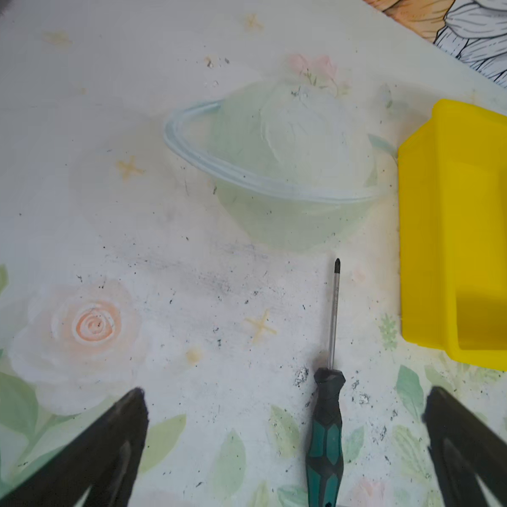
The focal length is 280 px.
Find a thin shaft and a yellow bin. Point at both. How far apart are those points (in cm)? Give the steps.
Thin shaft: pixel (336, 284), depth ≈ 29.3 cm
Yellow bin: pixel (491, 273), depth ≈ 36.0 cm
Difference in the image plane ≈ 20.7 cm
Depth difference = 36.0 - 29.3 = 6.7 cm
Straight-line distance = sqrt(difference in the image plane^2 + depth difference^2) = sqrt(20.7^2 + 6.7^2) = 21.8 cm
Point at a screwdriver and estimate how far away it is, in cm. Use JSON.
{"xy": [325, 455], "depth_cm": 23.6}
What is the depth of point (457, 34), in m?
0.413
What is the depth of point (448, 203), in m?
0.270
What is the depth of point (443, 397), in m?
0.087
